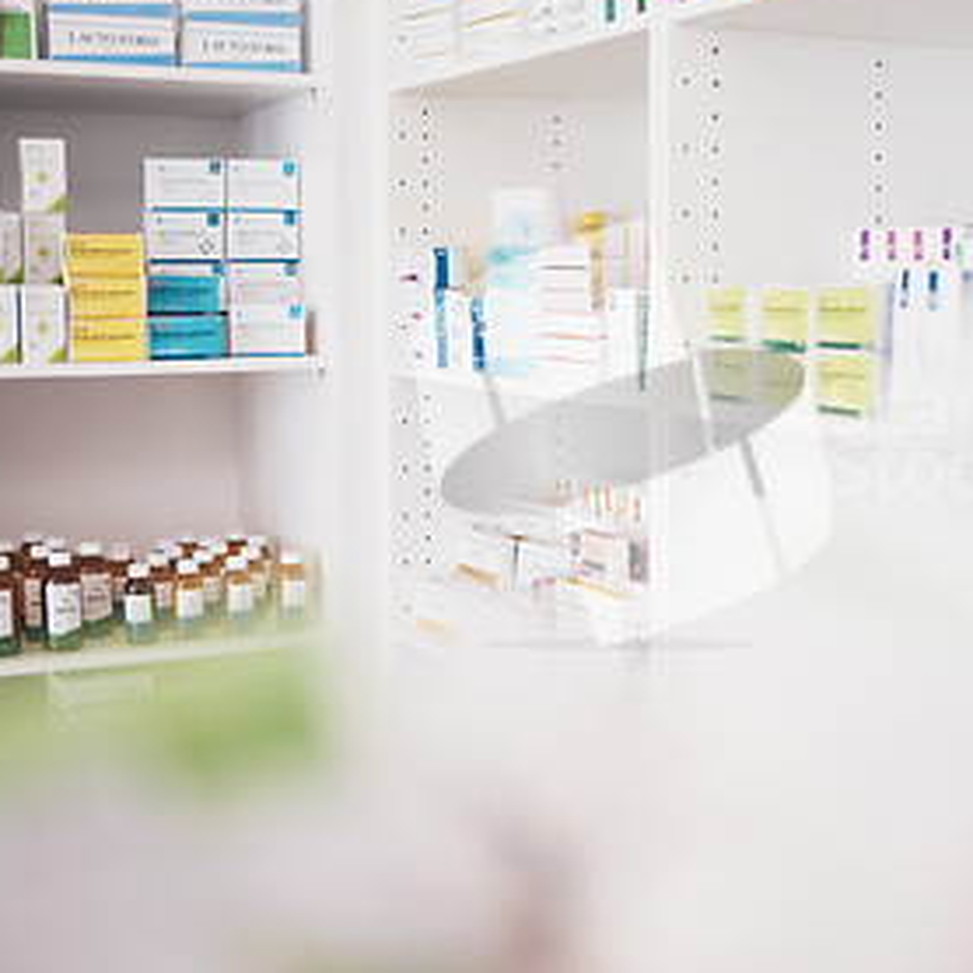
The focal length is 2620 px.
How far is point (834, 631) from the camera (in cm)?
163.5
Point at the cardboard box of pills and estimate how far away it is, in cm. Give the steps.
Location: (110, 40)
Endpoints: (47, 36), (173, 47)
Size in the image = sqrt((173 - 47)^2 + (47 - 36)^2) = 126 px
Physical size ≈ 15.7 cm
Depth = focal length * physical size / size in the image = 2620 * 15.7 / 126 = 326.5 cm
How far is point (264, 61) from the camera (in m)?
3.316
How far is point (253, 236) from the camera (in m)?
3.348
